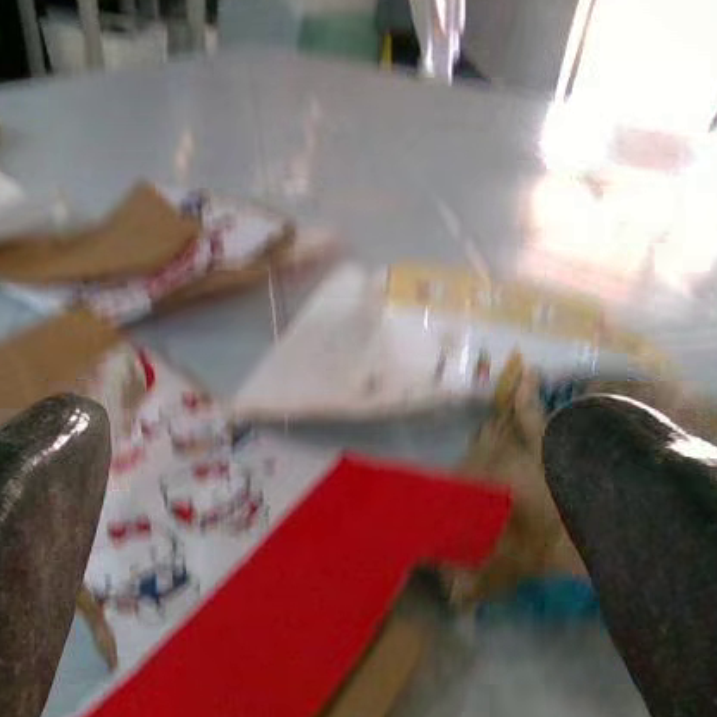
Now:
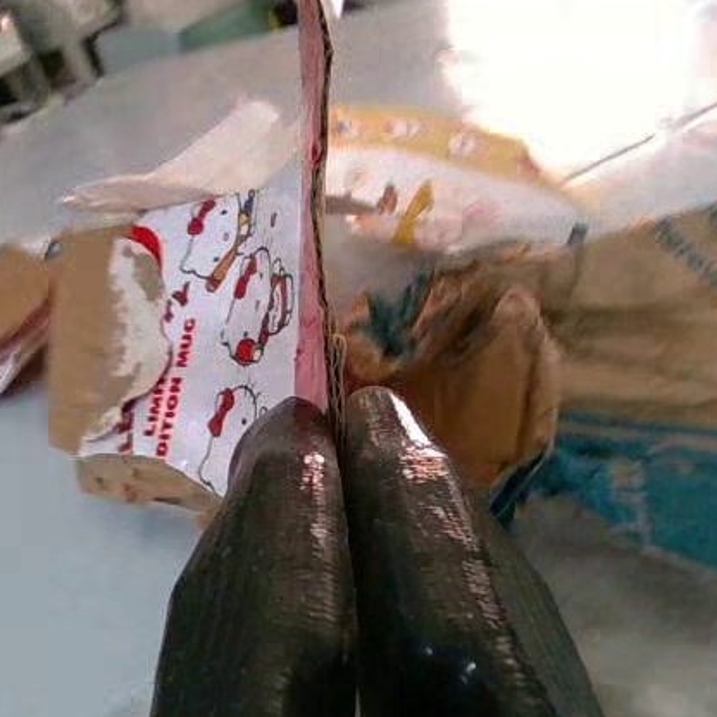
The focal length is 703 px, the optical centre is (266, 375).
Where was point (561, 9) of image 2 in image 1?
[677, 175]
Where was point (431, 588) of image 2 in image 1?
on the gripper
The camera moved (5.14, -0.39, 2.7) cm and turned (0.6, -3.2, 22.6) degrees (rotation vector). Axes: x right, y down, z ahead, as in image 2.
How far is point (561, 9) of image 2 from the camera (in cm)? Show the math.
In image 1: (677, 175)
Lens distortion: small
Without the rotation = (677, 175) rotated by (-0.6, 3.2, -22.6) degrees = (617, 23)
Disparity in x = 617 - 561 = 56 px
Pixels from centre = 617 - 266 = 351 px
Depth = (focal length * move right - pixels from centre * move ahead) / disparity = (703 * 5.14 - 351 * 2.7) / 56 = (3613.42 - 947.7) / 56 = 2665.72 / 56 = 47.6 cm
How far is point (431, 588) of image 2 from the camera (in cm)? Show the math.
In image 1: it moves with the camera, so can't triangulate
Estimated depth ≈ 6.0 cm
